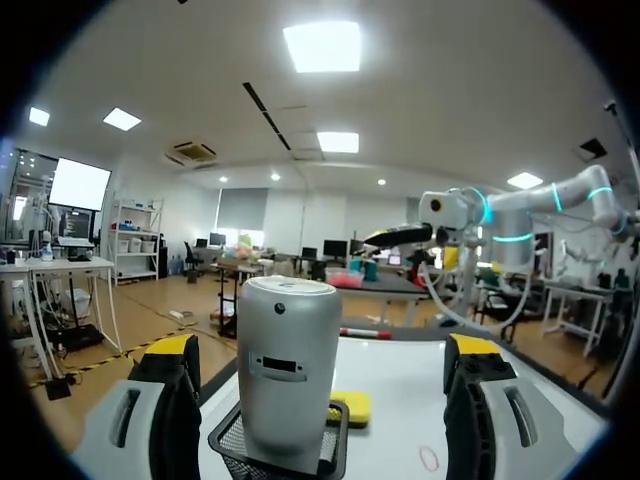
Would point (445, 156) be farther from the viewpoint than the inspection probe near (288, 369)? Write 1 for yes and 0 for no.
1

am i right that point (485, 293) is further from camera than point (393, 172)
Write 1 for yes and 0 for no.
0

From the camera's viewpoint, is point (261, 269) closer in than point (320, 243)? Write 1 for yes and 0 for no.
1

What's the depth to point (158, 287)?
9.7 ft.

